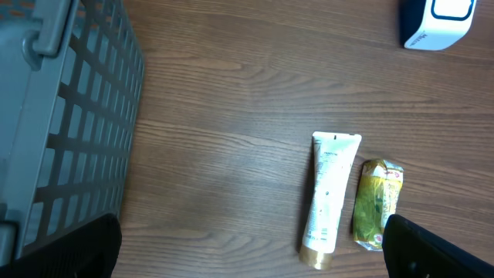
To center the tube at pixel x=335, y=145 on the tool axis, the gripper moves 14 cm right and 11 cm down.
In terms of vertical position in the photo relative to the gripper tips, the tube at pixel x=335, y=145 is further up.
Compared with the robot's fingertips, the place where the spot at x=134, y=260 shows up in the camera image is lower.
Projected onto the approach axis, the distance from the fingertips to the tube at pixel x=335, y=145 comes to 28 cm.
